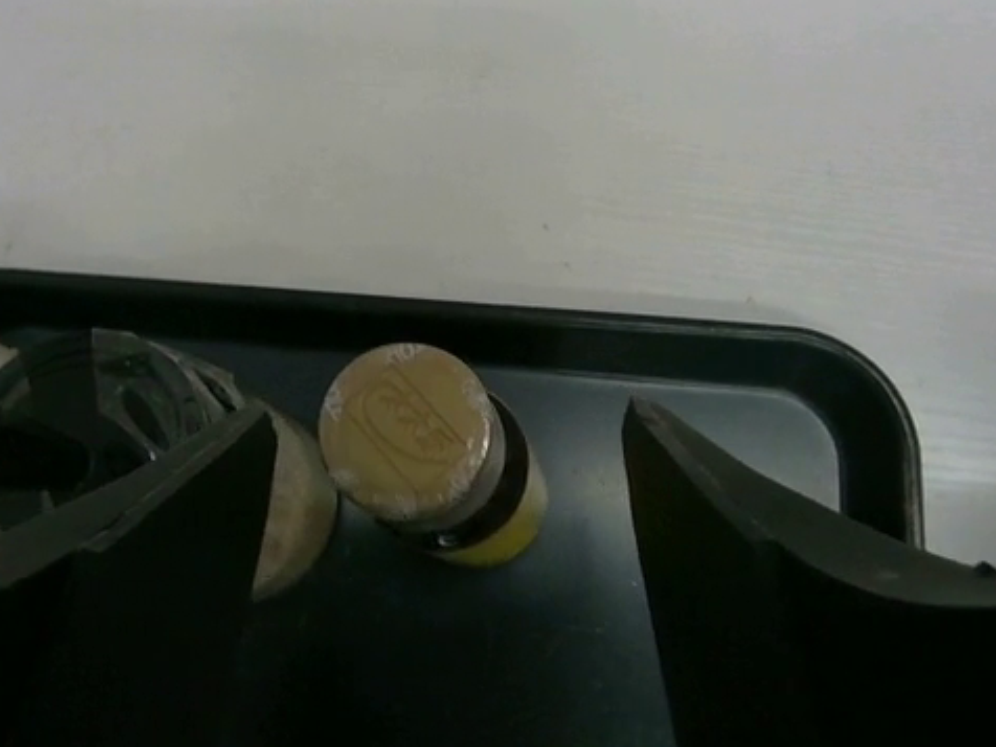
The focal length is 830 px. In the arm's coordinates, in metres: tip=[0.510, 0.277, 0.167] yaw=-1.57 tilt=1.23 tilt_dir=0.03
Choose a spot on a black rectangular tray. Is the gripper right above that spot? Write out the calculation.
Black rectangular tray: pixel (409, 681)
Spot straight below the gripper: (446, 423)
Error right in the picture ≈ -0.029 m
Error up in the picture ≈ -0.050 m
Picture right, in the arm's axes = (cos(yaw), sin(yaw)) = (cos(-1.57), sin(-1.57)) = (0.001, -1.000)
Picture up, in the arm's axes = (-sin(yaw), cos(yaw)) = (1.000, 0.001)
Move = error right × picture right + error up × picture up = -0.029 × (0.001, -1.000) + (-0.050) × (1.000, 0.001) = (-0.050, 0.029) m
New position = tip + move = (0.510, 0.277) + (-0.050, 0.029) = (0.460, 0.306) m
Distance to move = √((-0.050)² + 0.029²) = 0.058 m
Lined up (within 0.02 m)? 0.058 ≥ 0.02, so no
